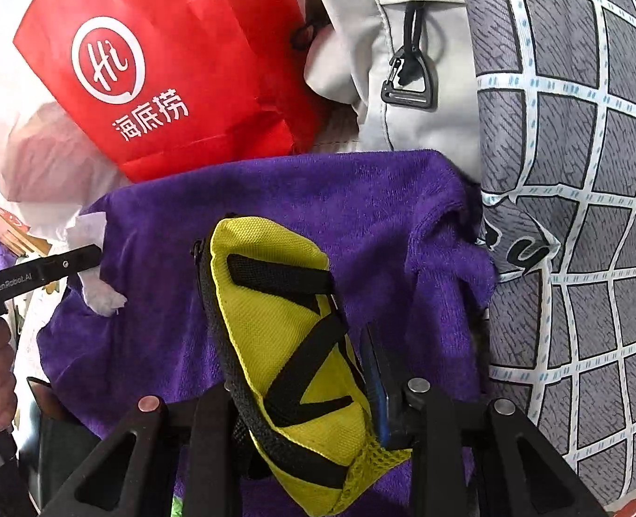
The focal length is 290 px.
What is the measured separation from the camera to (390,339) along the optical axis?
13.4 cm

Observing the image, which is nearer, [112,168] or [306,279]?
[306,279]

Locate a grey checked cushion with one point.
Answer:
[602,173]

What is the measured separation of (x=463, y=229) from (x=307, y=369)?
0.093 metres

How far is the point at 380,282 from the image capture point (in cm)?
15.3

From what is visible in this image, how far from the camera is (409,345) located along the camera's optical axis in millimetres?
122

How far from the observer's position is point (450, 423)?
59mm

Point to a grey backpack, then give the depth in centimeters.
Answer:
[391, 56], 13.3 centimeters

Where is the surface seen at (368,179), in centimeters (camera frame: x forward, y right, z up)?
(16.9, 3.1, 4.8)

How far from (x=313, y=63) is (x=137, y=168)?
0.210 m

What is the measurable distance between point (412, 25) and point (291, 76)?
10.4 cm

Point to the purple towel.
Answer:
[321,201]

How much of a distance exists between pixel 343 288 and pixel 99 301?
0.199 metres

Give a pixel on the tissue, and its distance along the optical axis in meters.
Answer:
(101, 296), 0.189 meters

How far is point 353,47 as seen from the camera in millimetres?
142

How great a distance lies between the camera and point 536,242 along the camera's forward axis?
0.088 m

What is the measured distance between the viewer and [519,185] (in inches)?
3.32

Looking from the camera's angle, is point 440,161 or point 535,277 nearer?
point 535,277

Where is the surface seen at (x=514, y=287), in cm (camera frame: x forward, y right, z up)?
(9.6, 7.8, -1.2)

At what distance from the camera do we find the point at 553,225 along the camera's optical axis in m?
0.090

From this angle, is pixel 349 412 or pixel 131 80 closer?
pixel 349 412
